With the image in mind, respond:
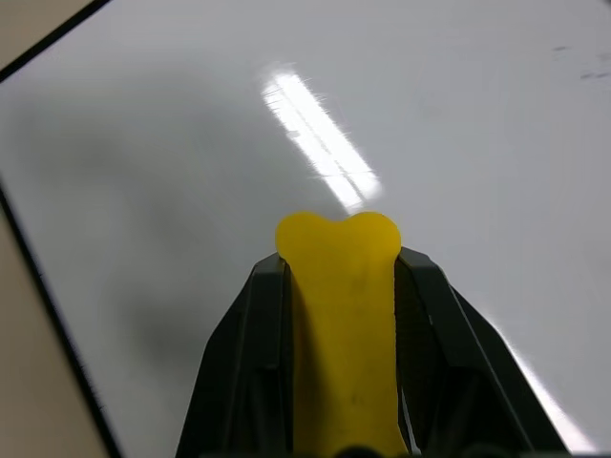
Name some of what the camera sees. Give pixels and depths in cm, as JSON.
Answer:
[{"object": "yellow eraser", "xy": [341, 325], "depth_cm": 8.3}]

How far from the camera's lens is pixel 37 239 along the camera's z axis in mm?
129

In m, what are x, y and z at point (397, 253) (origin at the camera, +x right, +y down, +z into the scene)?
(0.023, 0.006, 0.088)

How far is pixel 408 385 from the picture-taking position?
0.076 m

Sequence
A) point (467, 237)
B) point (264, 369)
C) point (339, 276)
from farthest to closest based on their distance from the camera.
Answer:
point (467, 237) → point (339, 276) → point (264, 369)

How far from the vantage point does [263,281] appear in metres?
0.080

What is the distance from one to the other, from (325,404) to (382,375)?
0.014 metres

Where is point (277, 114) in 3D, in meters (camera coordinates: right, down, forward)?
(-0.008, -0.039, 0.128)

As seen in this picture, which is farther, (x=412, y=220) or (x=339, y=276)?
(x=412, y=220)

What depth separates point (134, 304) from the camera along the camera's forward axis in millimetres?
120

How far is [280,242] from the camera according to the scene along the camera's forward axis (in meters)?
0.089

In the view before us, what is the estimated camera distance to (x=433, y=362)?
2.57 inches

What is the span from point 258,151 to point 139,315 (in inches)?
2.56

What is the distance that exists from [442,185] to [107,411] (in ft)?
0.412

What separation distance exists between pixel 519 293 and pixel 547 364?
0.021 metres

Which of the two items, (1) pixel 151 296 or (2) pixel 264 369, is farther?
(1) pixel 151 296

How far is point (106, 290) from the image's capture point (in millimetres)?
122

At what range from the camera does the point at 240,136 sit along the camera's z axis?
12.8cm
